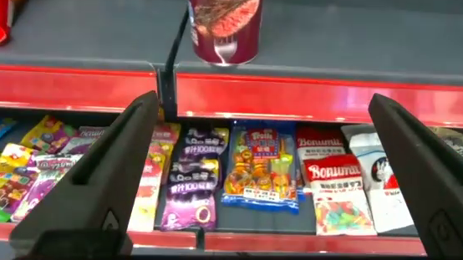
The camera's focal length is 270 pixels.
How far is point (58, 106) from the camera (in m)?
0.252
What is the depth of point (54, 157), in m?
0.613
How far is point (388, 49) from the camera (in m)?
0.280
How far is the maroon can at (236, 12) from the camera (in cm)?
22.1
